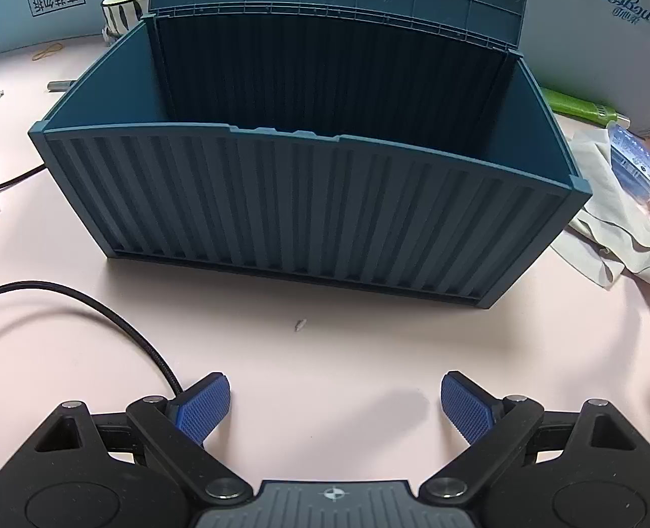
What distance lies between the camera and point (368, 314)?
17.8 centimetres

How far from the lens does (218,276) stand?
184 mm

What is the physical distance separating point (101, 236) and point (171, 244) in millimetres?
41

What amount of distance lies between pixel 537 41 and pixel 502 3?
183 mm

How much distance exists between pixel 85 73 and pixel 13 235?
13.5cm

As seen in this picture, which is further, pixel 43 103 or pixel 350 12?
pixel 43 103

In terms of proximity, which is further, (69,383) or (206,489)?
(69,383)

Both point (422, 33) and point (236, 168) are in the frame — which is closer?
point (236, 168)

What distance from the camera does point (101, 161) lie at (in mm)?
123

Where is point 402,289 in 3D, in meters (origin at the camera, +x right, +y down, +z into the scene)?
(0.039, 0.012, 0.185)

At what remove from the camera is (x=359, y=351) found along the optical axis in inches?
6.60

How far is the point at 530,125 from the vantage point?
14.6cm

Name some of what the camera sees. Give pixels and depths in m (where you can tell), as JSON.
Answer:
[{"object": "dark teal storage box", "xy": [306, 205], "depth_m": 0.138}, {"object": "pen", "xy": [60, 85], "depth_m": 0.277}, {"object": "striped bowl", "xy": [125, 9], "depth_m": 0.213}, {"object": "black cable", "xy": [112, 315]}]

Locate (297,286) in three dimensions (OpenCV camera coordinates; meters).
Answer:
(-0.013, 0.011, 0.183)

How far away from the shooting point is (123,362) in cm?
15.6

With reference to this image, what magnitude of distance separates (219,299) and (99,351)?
0.068 m

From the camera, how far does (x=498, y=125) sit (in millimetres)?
183

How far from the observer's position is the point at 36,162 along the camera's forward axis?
0.225 meters
